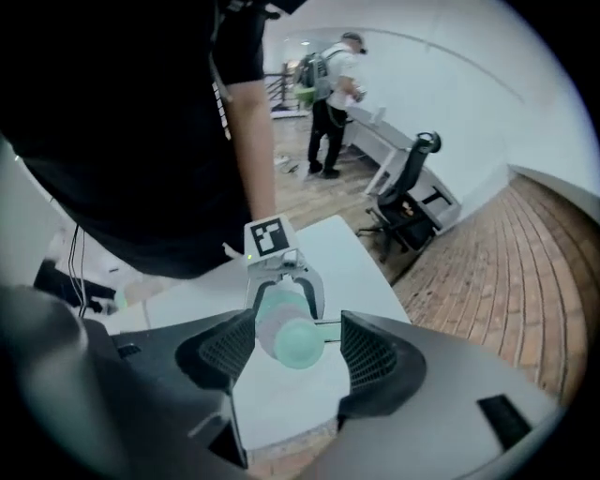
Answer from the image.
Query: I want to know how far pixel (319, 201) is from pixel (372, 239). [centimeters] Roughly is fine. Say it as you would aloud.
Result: seventy-three centimetres
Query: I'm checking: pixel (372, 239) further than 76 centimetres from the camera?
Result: yes
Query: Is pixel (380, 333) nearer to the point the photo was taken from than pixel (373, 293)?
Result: yes
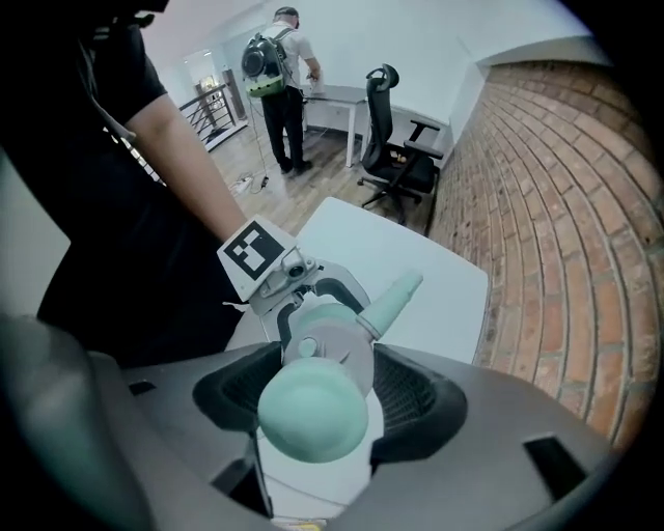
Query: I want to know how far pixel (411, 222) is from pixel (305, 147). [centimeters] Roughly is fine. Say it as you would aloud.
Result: one hundred seventy-six centimetres
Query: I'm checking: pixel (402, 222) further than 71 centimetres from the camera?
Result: yes
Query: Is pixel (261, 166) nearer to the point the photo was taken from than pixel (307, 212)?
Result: no
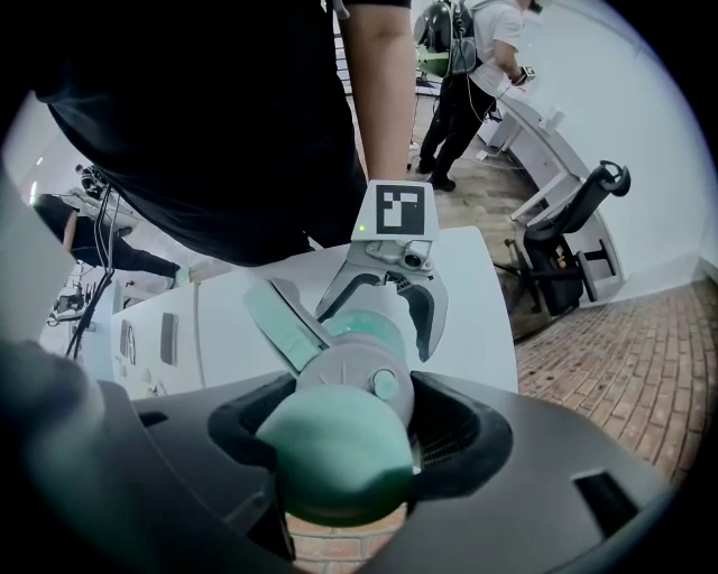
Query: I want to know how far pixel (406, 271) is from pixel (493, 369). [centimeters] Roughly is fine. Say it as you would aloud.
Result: thirty-six centimetres
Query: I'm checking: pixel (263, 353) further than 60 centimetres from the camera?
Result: no
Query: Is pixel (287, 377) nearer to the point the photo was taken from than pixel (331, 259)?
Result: yes
